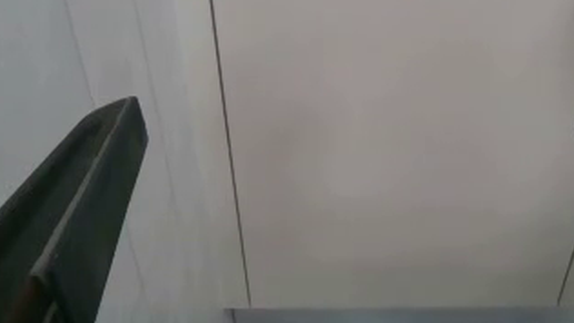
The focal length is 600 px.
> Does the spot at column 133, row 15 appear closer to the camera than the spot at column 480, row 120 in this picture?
yes
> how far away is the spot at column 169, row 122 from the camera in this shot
519 mm
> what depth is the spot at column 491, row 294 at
750 mm
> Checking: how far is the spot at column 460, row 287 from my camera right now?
745 mm
